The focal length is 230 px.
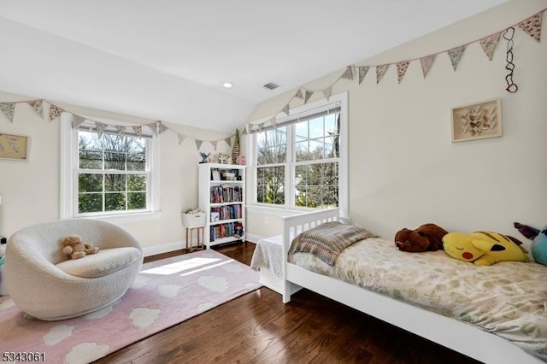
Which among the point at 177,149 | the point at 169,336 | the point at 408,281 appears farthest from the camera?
the point at 177,149

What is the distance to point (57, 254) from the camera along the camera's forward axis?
6.63 feet

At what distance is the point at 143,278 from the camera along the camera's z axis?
2.52 metres

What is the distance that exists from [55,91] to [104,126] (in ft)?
1.90

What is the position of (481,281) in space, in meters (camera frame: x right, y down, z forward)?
(1.16, 0.55, 1.26)

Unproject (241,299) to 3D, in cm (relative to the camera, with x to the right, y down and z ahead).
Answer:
(-30, 111, 213)

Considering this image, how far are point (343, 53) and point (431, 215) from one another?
1.85 metres

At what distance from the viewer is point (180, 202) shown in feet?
12.3

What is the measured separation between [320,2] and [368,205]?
6.32 feet

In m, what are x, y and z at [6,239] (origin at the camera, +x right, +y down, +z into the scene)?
(-2.78, 0.60, 2.36)

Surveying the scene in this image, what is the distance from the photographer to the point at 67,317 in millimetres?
1771

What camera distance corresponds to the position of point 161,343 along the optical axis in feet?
5.06

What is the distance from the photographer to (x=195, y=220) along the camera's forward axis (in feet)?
11.8

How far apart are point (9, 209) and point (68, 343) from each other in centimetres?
195

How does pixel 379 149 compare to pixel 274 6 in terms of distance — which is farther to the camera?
pixel 379 149

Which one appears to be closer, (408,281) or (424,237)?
(408,281)

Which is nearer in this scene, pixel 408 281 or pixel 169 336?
pixel 408 281

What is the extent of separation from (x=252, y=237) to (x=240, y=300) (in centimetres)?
196

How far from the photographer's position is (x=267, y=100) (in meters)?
3.73

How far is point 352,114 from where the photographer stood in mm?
2633

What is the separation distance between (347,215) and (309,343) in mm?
1463

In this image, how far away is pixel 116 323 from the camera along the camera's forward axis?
1747 mm

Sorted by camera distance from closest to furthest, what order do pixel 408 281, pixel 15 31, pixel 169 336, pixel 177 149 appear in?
pixel 408 281, pixel 169 336, pixel 15 31, pixel 177 149
